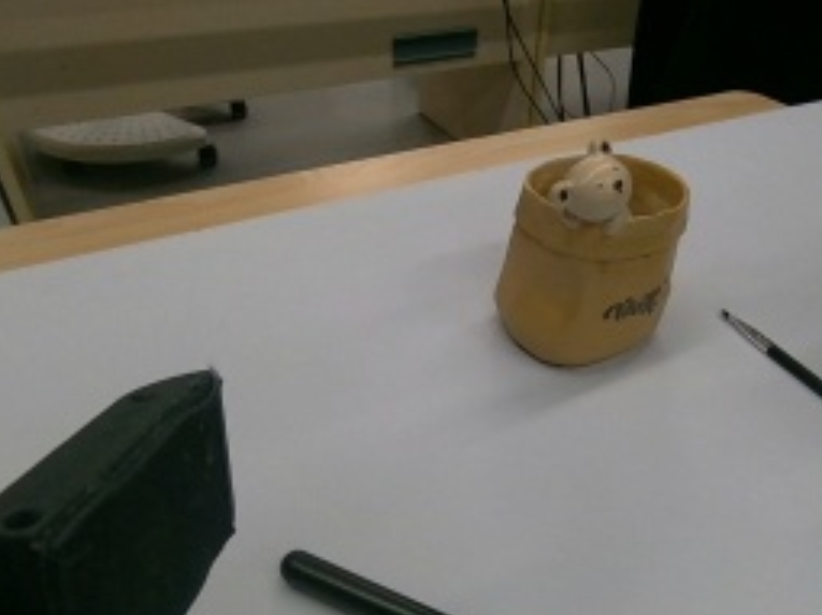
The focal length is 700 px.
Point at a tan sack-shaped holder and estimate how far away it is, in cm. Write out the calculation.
Position in the image: (581, 291)
Edge pixels: (511, 241), (668, 278)
Apparent size = sqrt((668 - 511)^2 + (278 - 241)^2) = 161 px
Actual size ≈ 7.4 cm
Depth = focal length * actual size / apparent size = 700 * 7.4 / 161 = 32.2 cm
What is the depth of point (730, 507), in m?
0.274
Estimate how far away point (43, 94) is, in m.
1.253
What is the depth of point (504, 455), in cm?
29.0
